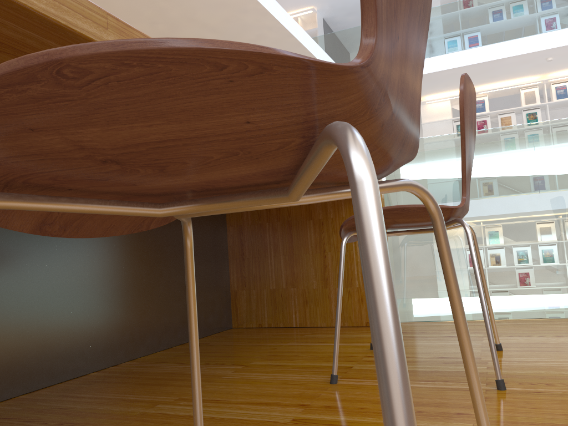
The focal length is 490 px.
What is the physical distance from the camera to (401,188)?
0.45 m

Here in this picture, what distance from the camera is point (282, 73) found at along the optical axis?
0.23m

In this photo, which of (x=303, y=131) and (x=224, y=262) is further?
(x=224, y=262)

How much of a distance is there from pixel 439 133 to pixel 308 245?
6.48 m

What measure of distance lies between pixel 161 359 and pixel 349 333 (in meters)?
0.71

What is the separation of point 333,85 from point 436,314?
1924 mm

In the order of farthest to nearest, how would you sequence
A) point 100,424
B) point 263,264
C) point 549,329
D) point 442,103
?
point 442,103 > point 263,264 > point 549,329 > point 100,424

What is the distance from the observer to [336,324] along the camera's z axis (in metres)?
1.17

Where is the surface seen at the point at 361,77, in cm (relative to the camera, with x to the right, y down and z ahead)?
(4, -7, 27)

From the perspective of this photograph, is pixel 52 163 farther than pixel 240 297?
No

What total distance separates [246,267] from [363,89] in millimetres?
1985

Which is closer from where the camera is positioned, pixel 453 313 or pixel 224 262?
pixel 453 313

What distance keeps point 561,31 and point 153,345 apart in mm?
6662

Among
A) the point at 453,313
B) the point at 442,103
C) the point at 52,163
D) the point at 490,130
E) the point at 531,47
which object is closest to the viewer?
the point at 52,163

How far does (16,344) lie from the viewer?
1236 mm

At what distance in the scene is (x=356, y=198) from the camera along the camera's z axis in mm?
206

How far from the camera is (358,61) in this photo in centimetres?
26

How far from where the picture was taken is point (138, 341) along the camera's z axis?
5.40 feet

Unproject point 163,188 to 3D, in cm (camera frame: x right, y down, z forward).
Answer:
(-9, -2, 38)

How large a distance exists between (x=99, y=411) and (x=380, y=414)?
1.94 feet

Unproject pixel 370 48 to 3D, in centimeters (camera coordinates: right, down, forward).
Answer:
(5, -9, 27)

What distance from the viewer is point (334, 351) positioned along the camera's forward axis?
1.16 meters

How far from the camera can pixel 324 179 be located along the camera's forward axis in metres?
0.39
